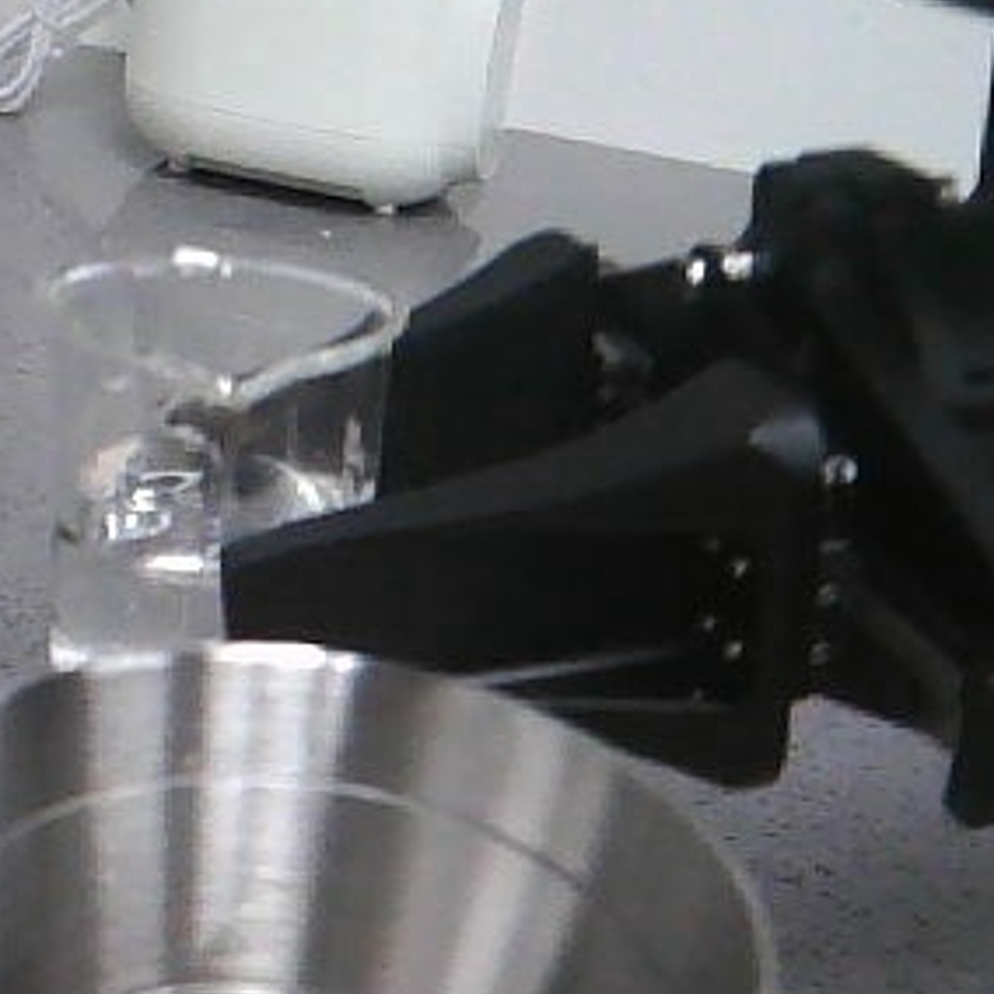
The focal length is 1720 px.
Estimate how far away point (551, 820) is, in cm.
10.9
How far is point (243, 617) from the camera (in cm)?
22.1
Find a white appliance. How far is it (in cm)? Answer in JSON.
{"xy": [320, 47], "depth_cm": 92.8}
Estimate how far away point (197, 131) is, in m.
0.962
